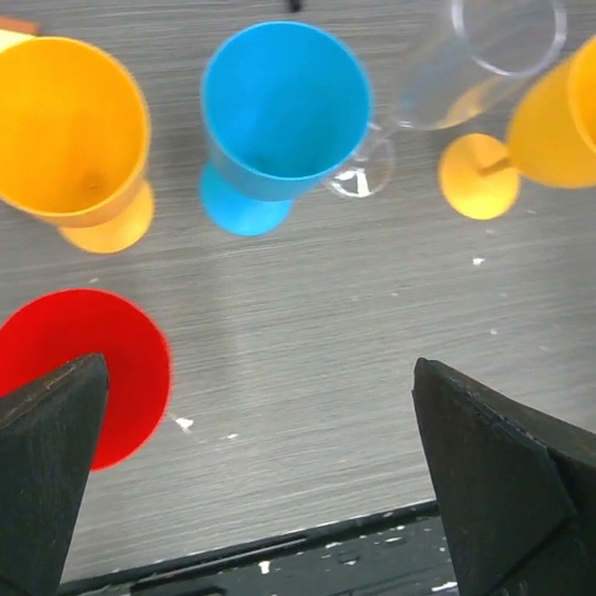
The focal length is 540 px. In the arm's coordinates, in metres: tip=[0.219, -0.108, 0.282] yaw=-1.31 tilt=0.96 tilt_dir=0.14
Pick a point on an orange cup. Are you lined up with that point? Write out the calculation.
Orange cup: pixel (54, 121)
Spot straight below the gripper: (205, 351)
Offset right in the picture ≈ -0.092 m
Offset up in the picture ≈ 0.132 m
Picture right, in the arm's axes = (cos(yaw), sin(yaw)) = (cos(-1.31), sin(-1.31)) = (0.258, -0.966)
Picture up, in the arm's axes = (-sin(yaw), cos(yaw)) = (0.966, 0.258)
Move = offset right × picture right + offset up × picture up = -0.092 × (0.258, -0.966) + 0.132 × (0.966, 0.258) = (0.104, 0.123) m
Goal = tip + move = (0.219, -0.108) + (0.104, 0.123) = (0.323, 0.015) m
Length of the move = √(0.104² + 0.123²) = 0.161 m
Lined up (within 0.02 m)? 0.161 ≥ 0.02, so no
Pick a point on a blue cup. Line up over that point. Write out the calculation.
Blue cup: pixel (288, 104)
Spot straight below the gripper: (205, 351)
Offset right in the picture ≈ 0.045 m
Offset up in the picture ≈ 0.152 m
Picture right, in the arm's axes = (cos(yaw), sin(yaw)) = (cos(-1.31), sin(-1.31)) = (0.258, -0.966)
Picture up, in the arm's axes = (-sin(yaw), cos(yaw)) = (0.966, 0.258)
Move = offset right × picture right + offset up × picture up = 0.045 × (0.258, -0.966) + 0.152 × (0.966, 0.258) = (0.158, -0.004) m
Goal = tip + move = (0.219, -0.108) + (0.158, -0.004) = (0.377, -0.112) m
Length of the move = √(0.158² + (-0.004)²) = 0.158 m
Lined up already (within 0.02 m)? 0.158 ≥ 0.02, so no
